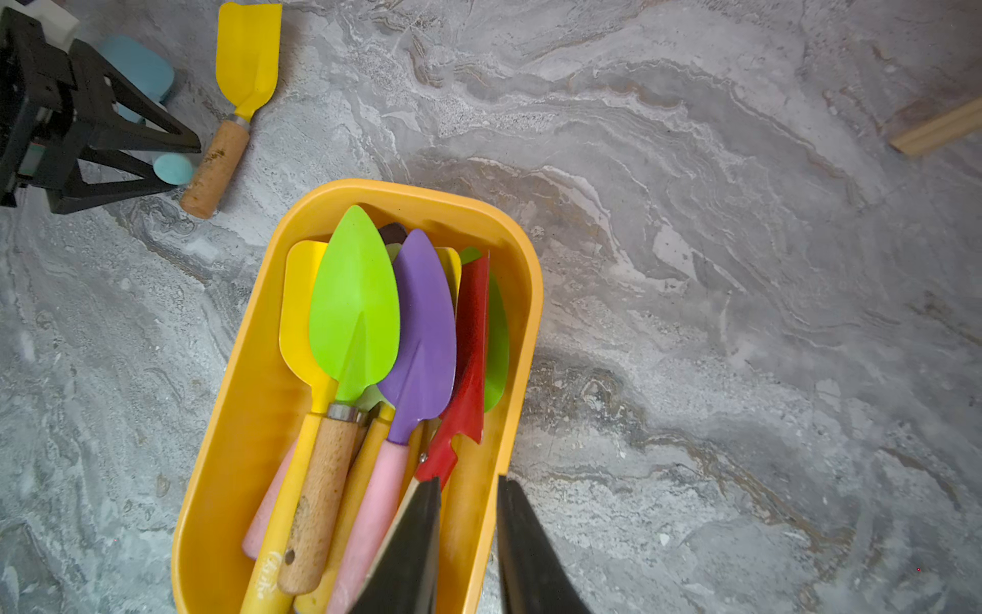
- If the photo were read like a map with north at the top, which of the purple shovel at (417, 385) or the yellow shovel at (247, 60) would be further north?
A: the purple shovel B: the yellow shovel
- B: the yellow shovel
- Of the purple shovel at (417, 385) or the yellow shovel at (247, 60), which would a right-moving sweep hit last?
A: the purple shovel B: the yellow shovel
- A: the purple shovel
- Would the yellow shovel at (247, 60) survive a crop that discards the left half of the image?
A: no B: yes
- A: no
